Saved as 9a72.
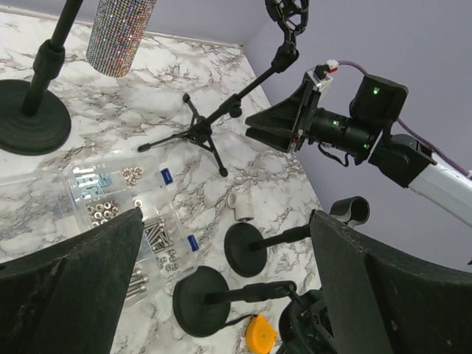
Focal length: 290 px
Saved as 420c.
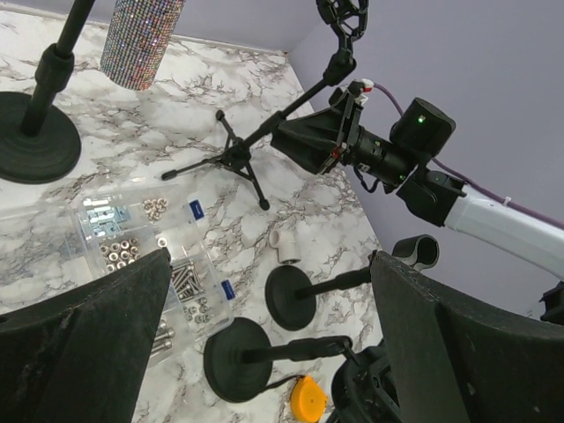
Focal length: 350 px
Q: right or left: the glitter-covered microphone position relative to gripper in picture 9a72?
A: left
